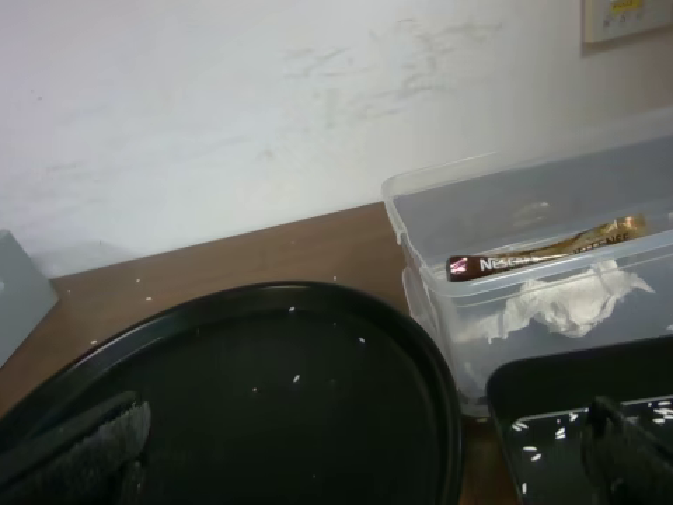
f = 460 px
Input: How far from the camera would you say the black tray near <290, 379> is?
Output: 14.1 in
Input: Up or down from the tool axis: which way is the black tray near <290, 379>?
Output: down
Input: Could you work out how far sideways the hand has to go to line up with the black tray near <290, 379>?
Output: left 2.3 in
